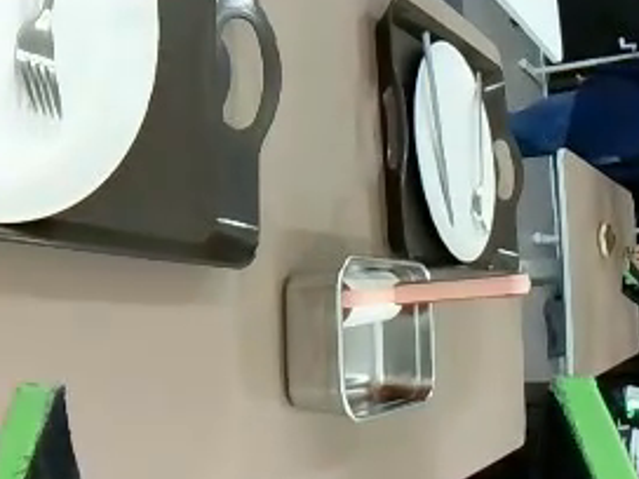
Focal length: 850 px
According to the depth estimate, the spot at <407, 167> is 33.9 inches from the camera.
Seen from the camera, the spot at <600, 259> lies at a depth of 94.6 inches.
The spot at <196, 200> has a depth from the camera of 22.4 inches.
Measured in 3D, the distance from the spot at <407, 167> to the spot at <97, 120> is 17.8 inches.
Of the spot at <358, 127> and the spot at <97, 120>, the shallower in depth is the spot at <97, 120>.
